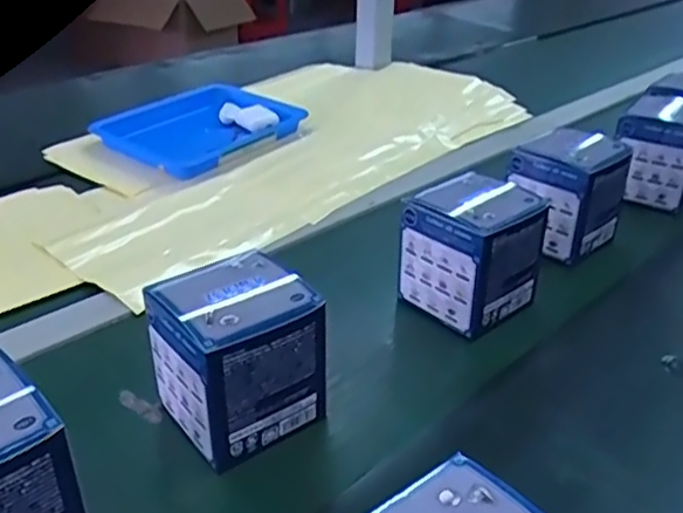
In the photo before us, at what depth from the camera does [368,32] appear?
1051 mm

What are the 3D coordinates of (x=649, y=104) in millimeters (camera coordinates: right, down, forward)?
(315, -155, 708)

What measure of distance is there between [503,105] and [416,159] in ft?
0.834

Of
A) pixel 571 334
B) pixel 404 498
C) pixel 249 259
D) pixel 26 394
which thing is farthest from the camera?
pixel 571 334

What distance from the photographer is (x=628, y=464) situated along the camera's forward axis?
41.9cm

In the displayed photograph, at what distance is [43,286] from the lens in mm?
583

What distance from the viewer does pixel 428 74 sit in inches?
41.22

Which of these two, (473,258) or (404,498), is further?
(473,258)

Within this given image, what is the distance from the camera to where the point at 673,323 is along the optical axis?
0.567 meters

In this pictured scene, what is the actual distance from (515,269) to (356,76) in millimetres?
631

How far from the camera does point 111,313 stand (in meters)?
0.552

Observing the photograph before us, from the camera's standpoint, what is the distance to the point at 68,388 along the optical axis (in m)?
0.515

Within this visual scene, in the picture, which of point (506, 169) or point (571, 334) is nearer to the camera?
point (571, 334)

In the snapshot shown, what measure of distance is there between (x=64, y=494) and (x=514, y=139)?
706 mm

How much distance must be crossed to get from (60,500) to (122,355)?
0.215 meters

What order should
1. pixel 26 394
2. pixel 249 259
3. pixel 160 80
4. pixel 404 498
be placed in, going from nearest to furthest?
pixel 404 498, pixel 26 394, pixel 249 259, pixel 160 80

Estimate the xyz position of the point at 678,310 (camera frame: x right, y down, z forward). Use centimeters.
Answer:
(28.8, 4.6, 59.2)

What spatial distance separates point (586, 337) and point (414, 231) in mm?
165

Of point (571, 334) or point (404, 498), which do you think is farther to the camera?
point (571, 334)

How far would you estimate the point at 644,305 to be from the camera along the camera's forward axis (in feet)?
1.948

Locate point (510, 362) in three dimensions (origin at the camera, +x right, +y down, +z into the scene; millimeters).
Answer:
(128, 80, 523)

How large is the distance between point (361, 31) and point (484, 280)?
2.189ft

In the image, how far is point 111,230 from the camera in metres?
0.662
